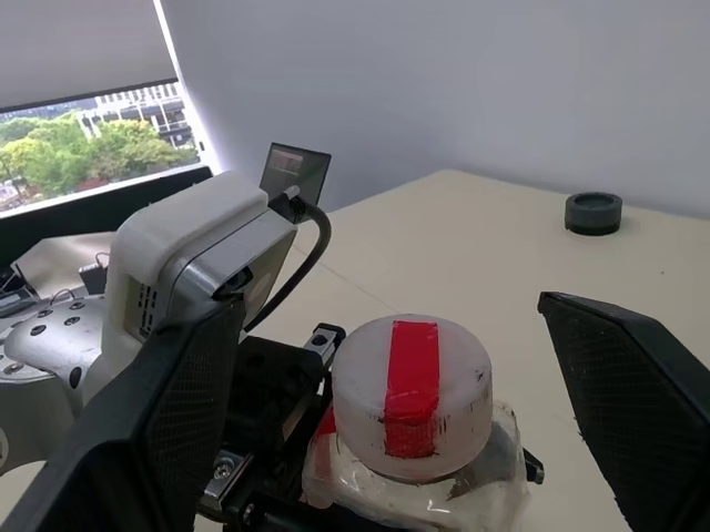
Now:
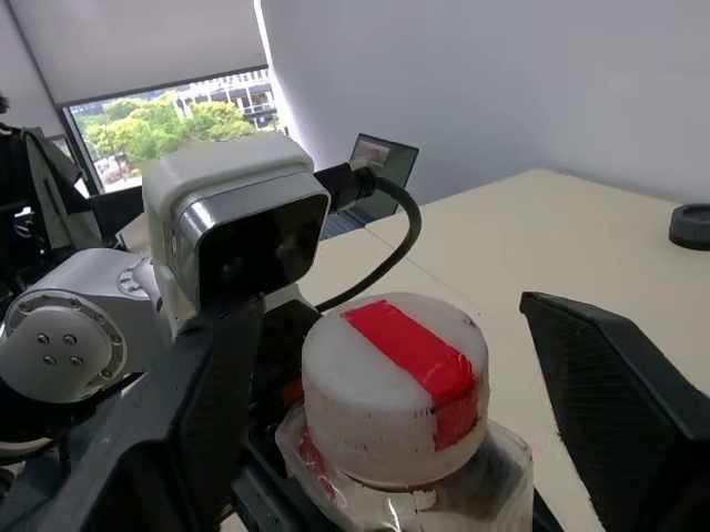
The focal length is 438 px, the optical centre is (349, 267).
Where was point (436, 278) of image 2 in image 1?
[345, 277]
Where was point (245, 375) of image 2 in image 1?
on the gripper
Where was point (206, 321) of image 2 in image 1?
on the gripper
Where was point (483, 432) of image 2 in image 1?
on the gripper
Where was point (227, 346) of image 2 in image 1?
on the gripper
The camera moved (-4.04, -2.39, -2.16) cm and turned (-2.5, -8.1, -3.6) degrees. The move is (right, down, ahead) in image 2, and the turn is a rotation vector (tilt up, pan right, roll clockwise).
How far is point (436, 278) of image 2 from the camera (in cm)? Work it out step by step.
Same point in image 1: (345, 277)
Lens distortion: small
Without the rotation = (345, 277) rotated by (2.5, 8.1, 3.6) degrees = (407, 260)
Disparity in x = 407 − 436 = -29 px
Pixels from centre = 407 − 349 = 58 px
Depth = (focal length × move right − pixels from centre × move ahead) ÷ disparity = (438 × (-4.04) − 58 × (-2.16)) ÷ (-29) = (-1769.52 − (-125.28)) ÷ (-29) = -1644.24 ÷ (-29) = 56.7 cm
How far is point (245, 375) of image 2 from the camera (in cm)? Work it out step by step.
Same point in image 1: it moves with the camera, so can't triangulate
Estimated depth ≈ 8.4 cm
